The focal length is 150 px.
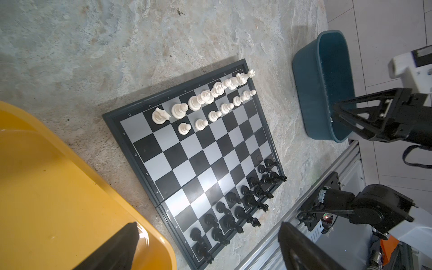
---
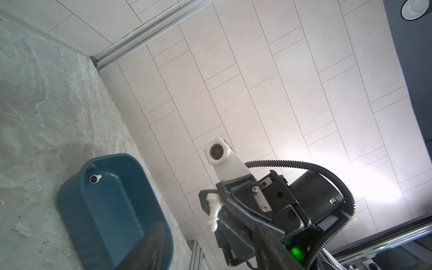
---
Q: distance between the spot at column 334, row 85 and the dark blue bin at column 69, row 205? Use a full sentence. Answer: The 3D distance between the spot at column 334, row 85 and the dark blue bin at column 69, row 205 comes to 79.6 centimetres.
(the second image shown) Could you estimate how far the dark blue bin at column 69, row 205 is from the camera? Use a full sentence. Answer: Along the camera's viewing axis, the dark blue bin at column 69, row 205 is 22.3 centimetres out.
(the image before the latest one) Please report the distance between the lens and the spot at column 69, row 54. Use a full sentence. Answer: The z-distance from the camera to the spot at column 69, row 54 is 17.8 centimetres.
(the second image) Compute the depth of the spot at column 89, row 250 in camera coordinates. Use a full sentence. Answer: The spot at column 89, row 250 is at a depth of 22.6 centimetres.
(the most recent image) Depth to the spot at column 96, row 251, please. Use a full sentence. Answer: Relative to the camera, the spot at column 96, row 251 sits at a depth of 22.3 centimetres.
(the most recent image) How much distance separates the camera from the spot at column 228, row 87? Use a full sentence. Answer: Relative to the camera, the spot at column 228, row 87 sits at a depth of 56.1 centimetres.
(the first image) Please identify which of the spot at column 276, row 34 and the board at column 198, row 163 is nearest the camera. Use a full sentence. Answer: Of the spot at column 276, row 34 and the board at column 198, row 163, the lower depth value goes to the board at column 198, row 163.
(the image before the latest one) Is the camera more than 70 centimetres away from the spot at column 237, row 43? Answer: no
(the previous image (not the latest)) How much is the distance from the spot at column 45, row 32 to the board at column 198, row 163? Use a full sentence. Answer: distance from the spot at column 45, row 32 to the board at column 198, row 163 is roughly 23.0 centimetres
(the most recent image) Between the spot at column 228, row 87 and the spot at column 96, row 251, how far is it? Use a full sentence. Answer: Between the spot at column 96, row 251 and the spot at column 228, row 87, the distance is 53.9 centimetres.
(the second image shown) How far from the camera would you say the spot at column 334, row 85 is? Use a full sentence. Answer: Measured from the camera, the spot at column 334, row 85 is 55.0 centimetres away.
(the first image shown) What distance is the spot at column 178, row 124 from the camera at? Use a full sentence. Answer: Relative to the camera, the spot at column 178, row 124 sits at a depth of 21.9 centimetres.
